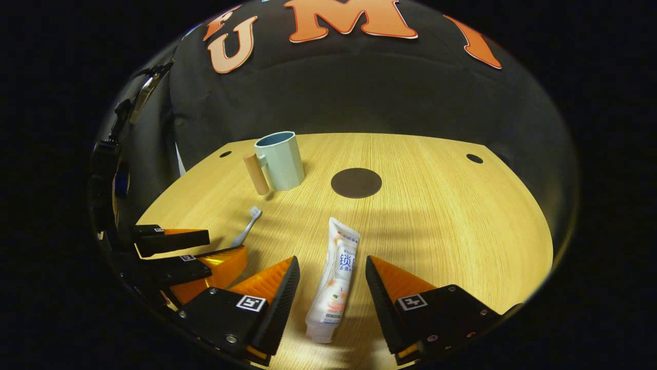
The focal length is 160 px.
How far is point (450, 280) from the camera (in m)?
0.119
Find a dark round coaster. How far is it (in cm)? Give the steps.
Position in the image: (356, 183)
Edge pixels: (331, 183), (381, 183)
Span in the image = 381 − 331 = 50 px
Physical span ≈ 8.9 cm
Depth = focal length × physical span ÷ span in the image = 160 × 8.9 ÷ 50 = 28.5 cm
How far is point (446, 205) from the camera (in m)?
0.211
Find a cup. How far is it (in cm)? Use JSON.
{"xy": [274, 158], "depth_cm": 24.8}
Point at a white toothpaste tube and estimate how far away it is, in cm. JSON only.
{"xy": [331, 292], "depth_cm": 12.2}
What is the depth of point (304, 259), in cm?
18.0
